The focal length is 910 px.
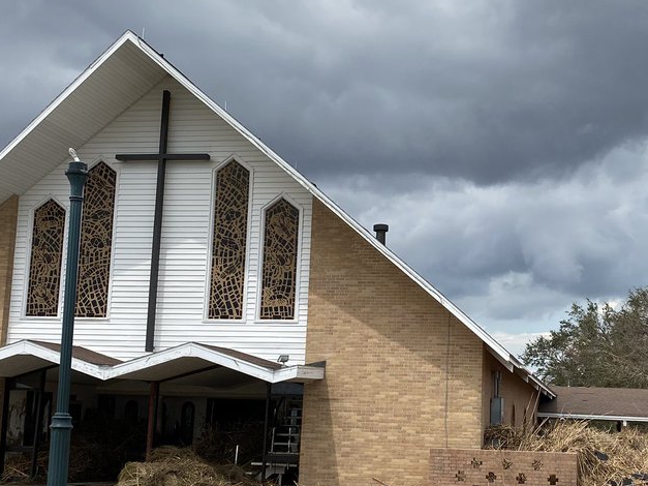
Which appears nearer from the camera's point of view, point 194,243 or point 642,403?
point 194,243

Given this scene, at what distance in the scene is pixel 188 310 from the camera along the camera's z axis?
63.4 ft

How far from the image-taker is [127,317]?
19682 mm

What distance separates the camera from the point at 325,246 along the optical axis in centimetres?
1870

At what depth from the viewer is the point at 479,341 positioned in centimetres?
1739

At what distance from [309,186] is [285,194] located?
140 centimetres

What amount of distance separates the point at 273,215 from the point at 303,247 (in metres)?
1.01

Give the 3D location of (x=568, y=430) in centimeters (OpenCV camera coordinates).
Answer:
(516, 395, 1857)

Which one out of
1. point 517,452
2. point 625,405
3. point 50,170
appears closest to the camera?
point 517,452

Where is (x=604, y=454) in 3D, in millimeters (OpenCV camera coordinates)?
(5774, 4359, 18068)

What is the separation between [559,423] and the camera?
20.2 meters

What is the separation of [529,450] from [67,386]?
34.6 ft

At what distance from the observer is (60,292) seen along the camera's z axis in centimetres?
2012

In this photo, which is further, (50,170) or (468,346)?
(50,170)

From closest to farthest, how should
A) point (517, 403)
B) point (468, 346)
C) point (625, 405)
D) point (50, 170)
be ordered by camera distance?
point (468, 346), point (50, 170), point (517, 403), point (625, 405)

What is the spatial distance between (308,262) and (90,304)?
4.90m

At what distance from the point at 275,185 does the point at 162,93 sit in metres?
3.33

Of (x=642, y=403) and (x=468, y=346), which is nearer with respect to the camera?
(x=468, y=346)

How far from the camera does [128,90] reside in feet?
66.1

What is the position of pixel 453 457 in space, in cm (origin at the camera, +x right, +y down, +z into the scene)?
(217, 363, 1506)

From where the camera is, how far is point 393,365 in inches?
697

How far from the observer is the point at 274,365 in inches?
674

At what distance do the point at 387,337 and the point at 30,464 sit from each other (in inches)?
332
